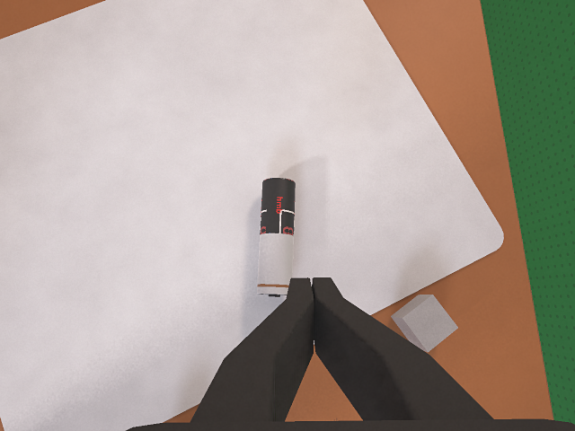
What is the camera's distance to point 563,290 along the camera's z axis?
2.208 feet

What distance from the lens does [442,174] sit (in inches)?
10.06

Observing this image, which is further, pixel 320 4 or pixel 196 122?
pixel 320 4

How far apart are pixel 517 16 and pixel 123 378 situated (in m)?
0.935

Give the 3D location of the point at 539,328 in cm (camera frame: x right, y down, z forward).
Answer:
(49.3, 22.1, 73.9)

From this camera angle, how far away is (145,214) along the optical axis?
244mm

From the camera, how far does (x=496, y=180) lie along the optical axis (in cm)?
25.7

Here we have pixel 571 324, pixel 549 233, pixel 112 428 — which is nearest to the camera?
pixel 112 428

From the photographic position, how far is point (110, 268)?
236 mm

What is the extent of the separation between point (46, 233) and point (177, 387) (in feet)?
0.418

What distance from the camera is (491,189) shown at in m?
0.256

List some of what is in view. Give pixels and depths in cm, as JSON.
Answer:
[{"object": "battery", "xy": [276, 237], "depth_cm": 22.2}, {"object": "cube", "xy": [424, 321], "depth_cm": 21.4}]

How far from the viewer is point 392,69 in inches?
10.70

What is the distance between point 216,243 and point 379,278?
0.106 metres

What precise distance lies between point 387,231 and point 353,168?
0.048 m

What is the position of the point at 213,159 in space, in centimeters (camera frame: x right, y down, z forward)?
(-5.0, -3.8, 25.3)

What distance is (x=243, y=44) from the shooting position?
27.3 centimetres

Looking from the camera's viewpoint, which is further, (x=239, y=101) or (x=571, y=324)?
(x=571, y=324)
